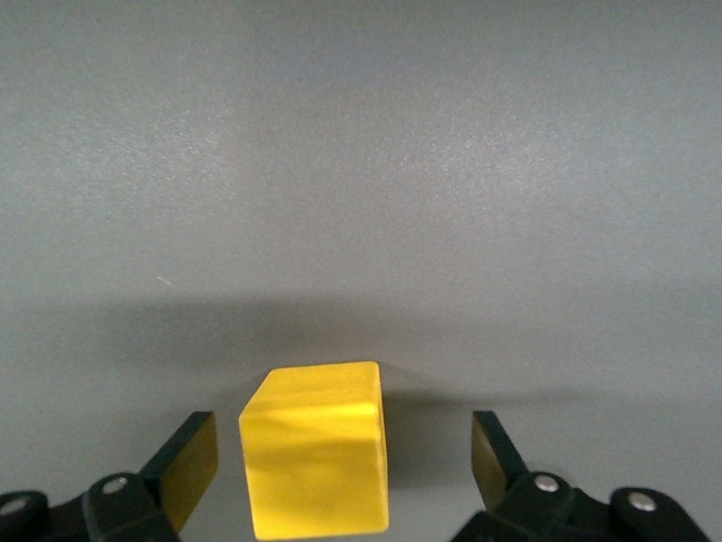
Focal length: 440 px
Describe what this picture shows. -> A bright yellow block sits on a plain grey surface between the two black fingers of a gripper.
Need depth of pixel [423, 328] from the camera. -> about 198 mm
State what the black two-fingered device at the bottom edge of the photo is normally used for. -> It is used for grasping and holding objects.
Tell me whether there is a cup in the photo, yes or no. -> No, there is no cup in view.
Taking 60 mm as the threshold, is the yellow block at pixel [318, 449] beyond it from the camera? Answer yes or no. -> yes
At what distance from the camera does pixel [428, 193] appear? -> about 191 mm
